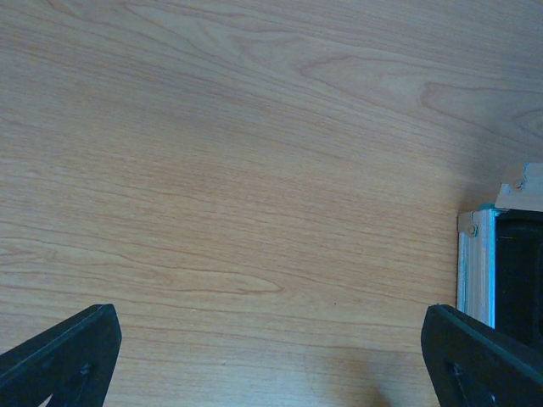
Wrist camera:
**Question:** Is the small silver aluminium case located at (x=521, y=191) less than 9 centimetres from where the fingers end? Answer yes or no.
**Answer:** no

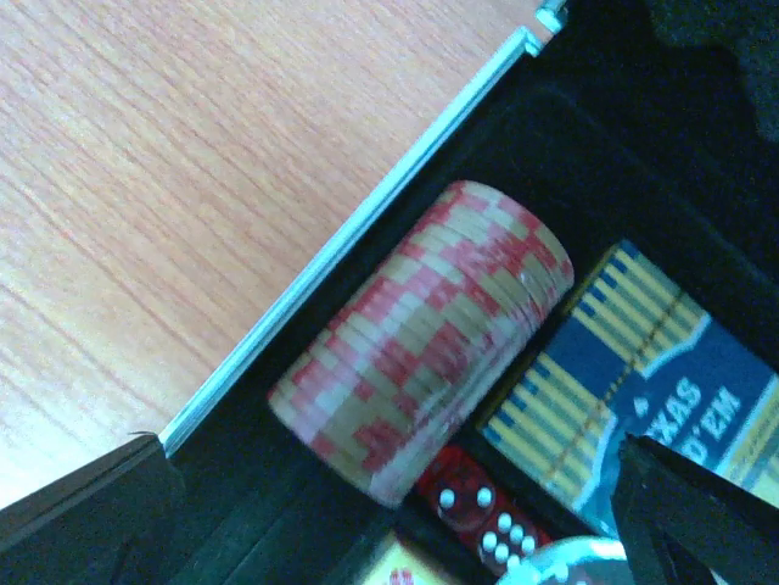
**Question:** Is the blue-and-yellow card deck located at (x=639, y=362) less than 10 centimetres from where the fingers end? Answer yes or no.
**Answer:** yes

